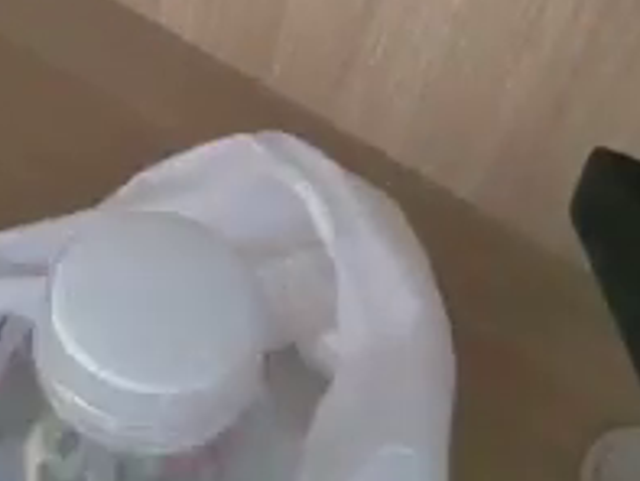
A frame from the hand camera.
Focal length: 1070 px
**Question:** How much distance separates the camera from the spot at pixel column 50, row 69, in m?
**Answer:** Somewhere near 0.466 metres.

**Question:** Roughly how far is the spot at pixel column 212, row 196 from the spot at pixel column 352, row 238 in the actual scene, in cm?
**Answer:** Roughly 4.4 centimetres in a straight line.

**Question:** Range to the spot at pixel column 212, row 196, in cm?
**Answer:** It's roughly 32.5 centimetres from the lens.

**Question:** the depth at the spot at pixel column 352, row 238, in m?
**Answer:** Depth: 0.319 metres.

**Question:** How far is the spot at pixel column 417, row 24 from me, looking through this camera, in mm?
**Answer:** Depth: 411 millimetres.

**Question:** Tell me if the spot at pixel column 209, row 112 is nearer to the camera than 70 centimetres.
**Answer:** yes

